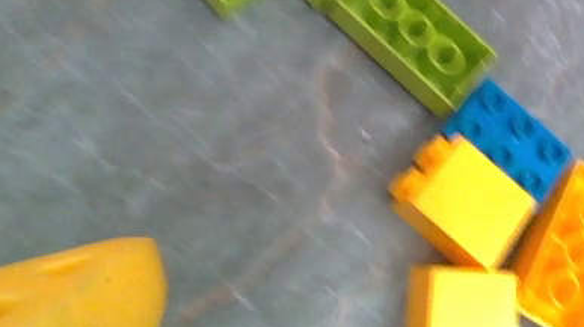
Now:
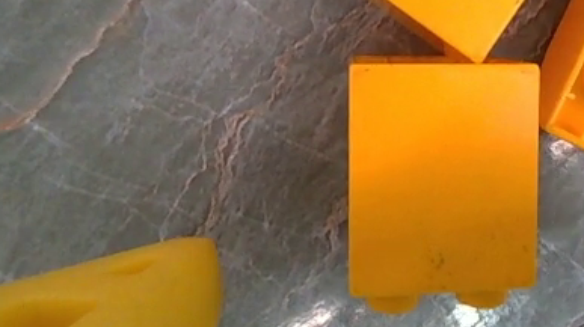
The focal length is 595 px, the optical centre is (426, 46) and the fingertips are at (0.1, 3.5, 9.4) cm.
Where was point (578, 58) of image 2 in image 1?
[532, 273]
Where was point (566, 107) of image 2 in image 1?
[528, 299]
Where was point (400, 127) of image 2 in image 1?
[454, 301]
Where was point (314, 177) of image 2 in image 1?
out of view
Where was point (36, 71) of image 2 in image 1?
[244, 264]
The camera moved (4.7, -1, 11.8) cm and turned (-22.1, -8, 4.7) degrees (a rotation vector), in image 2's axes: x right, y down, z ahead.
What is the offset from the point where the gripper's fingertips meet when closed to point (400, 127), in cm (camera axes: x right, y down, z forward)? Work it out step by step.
Match in image 1: (454, 301)
Lens distortion: small
With the camera's turn undone = (454, 301) rotated by (22.1, 8, -4.7) degrees = (544, 53)
Parallax in x = 544 - 400 = 144 px
Pixels from centre = 544 - 426 = 118 px
Depth = (focal length * move right - pixels from centre * move ahead) / parallax = (595 * 4.7 - 118 * 11.8) / 144 = (2796.5 - 1392.4) / 144 = 1404.1 / 144 = 9.8 cm
Right of the camera = (x - centre x) * depth / focal length = (400 - 426) * 9.8 / 595 = -0.4 cm
Down from the camera = (y - centre y) * depth / focal length = (127 - 46) * 9.8 / 595 = 1.3 cm
Offset = (right, down, depth) - fingertips = (-0.4, 1.3, 9.8) - (0.1, 3.5, 9.4) = (-0.5, -2.2, 0.4) cm
Between the fingers? maybe
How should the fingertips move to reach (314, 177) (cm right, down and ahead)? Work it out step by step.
Match in image 1: out of view, so can't triangulate
Depth by eye: about 12.5 cm
Right of the camera = (x - centre x) * depth / focal length = (314 - 426) * 12.5 / 595 = -2.4 cm
Down from the camera = (y - centre y) * depth / focal length = (177 - 46) * 12.5 / 595 = 2.8 cm
Offset = (right, down, depth) - fingertips = (-2.4, 2.8, 12.5) - (0.1, 3.5, 9.4) = (-2.5, -0.7, 3.1) cm
Between the fingers? no
